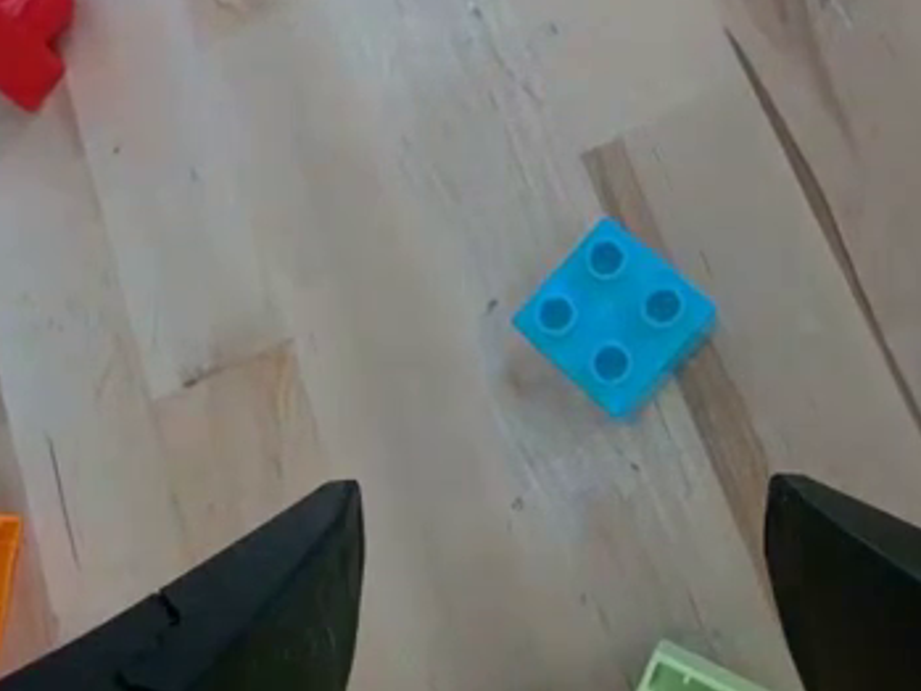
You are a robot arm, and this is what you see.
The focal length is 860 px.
Input: Does the blue block near <618, 320> measure wider than 8 cm across?
Output: nope
